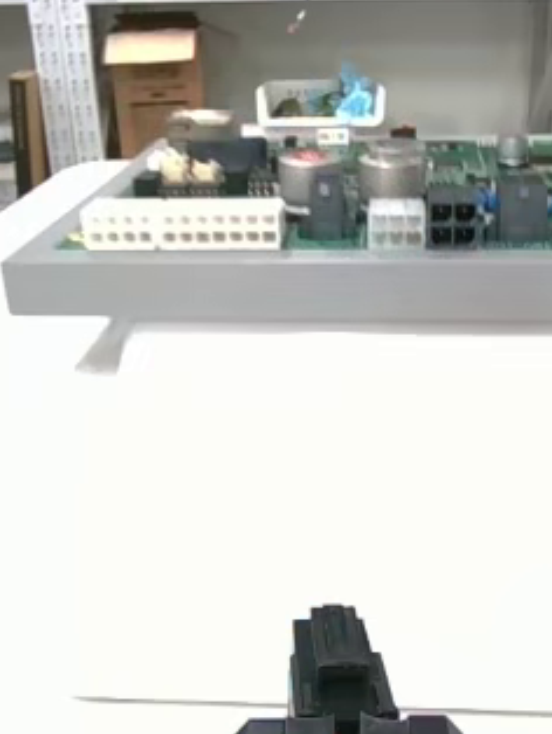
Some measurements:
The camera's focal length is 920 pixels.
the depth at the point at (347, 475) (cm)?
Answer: 24.7
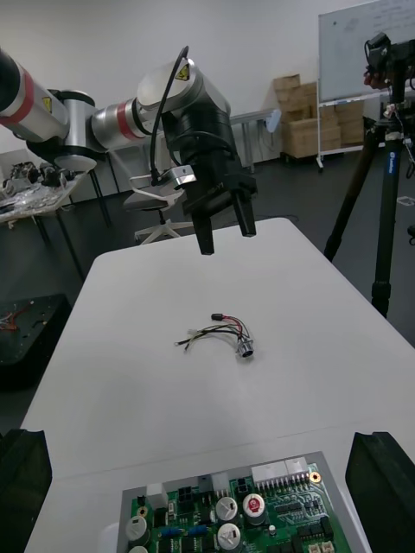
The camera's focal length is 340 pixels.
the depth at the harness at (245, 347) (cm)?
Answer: 67.6
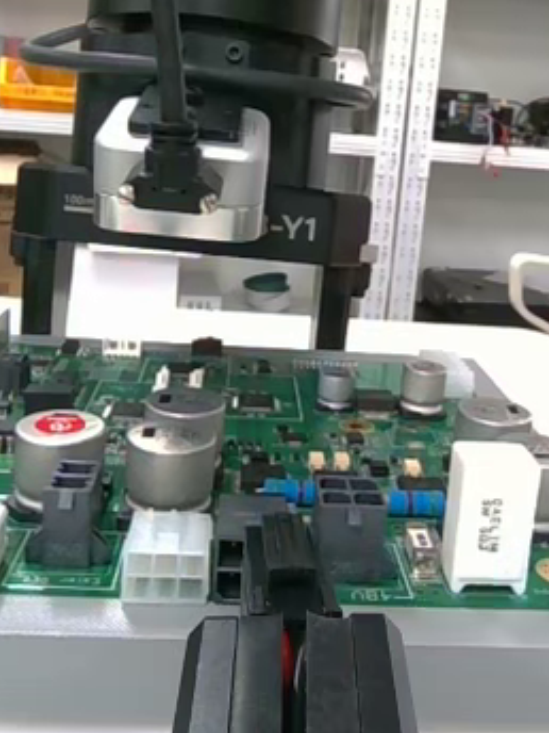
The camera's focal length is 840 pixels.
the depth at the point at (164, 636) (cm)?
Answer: 14.0
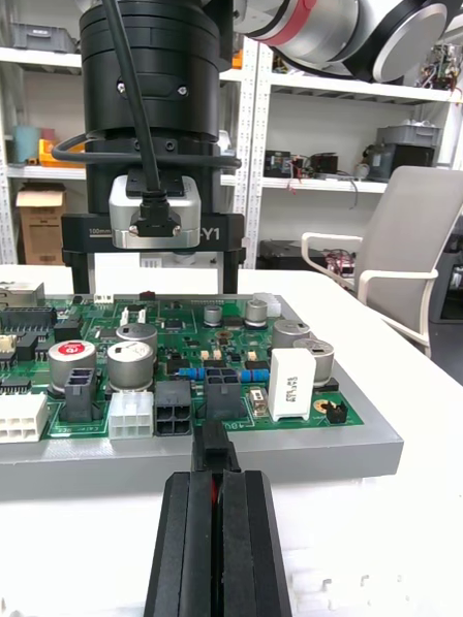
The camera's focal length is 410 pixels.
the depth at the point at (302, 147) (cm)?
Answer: 277.7
